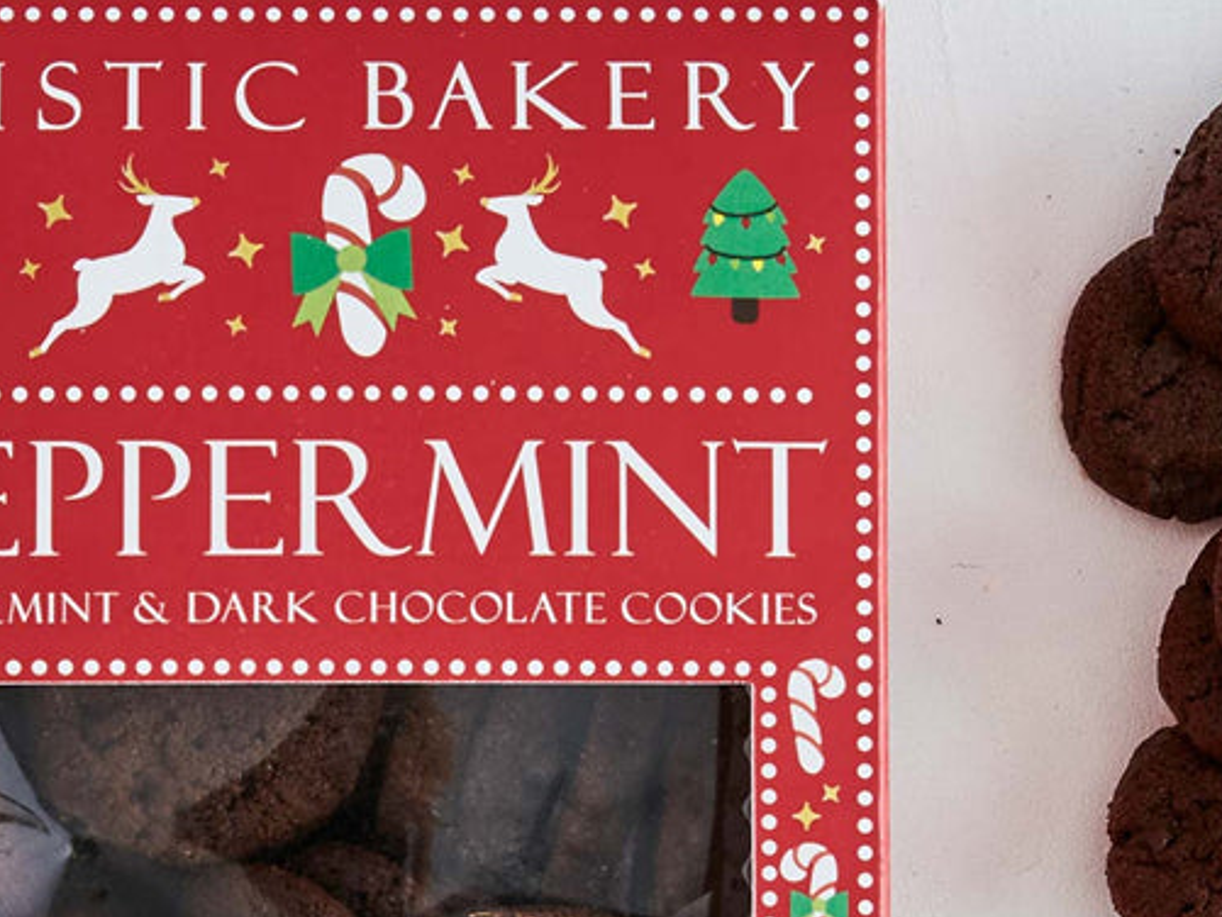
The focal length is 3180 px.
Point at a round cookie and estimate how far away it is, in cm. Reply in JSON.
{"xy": [198, 759], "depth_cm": 35.0}
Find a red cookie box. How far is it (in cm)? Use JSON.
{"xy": [325, 508], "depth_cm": 34.0}
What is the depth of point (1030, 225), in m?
0.41
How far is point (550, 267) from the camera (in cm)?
34.0
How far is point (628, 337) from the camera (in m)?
0.34
